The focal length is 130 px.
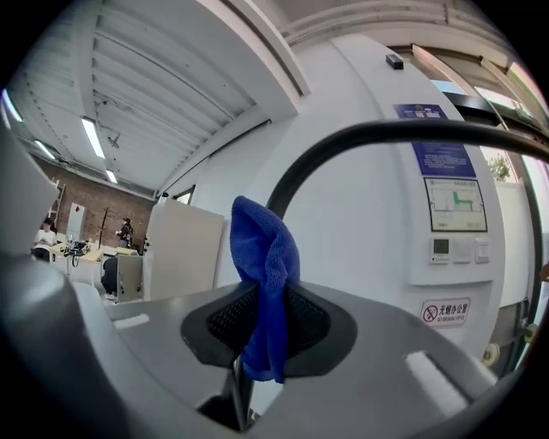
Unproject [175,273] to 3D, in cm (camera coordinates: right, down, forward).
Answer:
(-57.5, 32.1, 60.9)

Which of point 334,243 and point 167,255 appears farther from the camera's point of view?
point 167,255

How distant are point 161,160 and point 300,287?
3182 millimetres

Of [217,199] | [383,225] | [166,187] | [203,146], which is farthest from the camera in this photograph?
[166,187]

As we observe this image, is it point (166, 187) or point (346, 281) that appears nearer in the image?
point (346, 281)

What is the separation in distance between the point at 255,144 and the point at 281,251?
3.649ft

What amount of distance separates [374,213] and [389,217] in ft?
0.203

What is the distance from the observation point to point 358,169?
50.5 cm

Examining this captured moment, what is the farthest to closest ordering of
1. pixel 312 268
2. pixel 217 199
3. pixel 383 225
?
pixel 217 199 → pixel 312 268 → pixel 383 225

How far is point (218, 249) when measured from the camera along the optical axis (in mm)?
842

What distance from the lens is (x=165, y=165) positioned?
2168 mm

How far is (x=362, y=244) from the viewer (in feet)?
1.439

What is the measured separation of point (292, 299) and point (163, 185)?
4.764 m

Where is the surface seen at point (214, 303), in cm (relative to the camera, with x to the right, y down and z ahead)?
(-3.4, 4.9, 6.1)

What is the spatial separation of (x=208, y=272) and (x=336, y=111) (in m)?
1.335

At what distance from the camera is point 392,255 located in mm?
367

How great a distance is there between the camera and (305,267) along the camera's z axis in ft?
1.777

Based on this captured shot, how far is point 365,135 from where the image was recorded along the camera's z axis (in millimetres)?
95

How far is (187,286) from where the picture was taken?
2.152 ft

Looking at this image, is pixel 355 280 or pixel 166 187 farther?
pixel 166 187

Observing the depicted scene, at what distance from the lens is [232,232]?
0.385ft

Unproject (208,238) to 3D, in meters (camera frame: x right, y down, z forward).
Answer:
(-0.433, 0.139, 0.792)
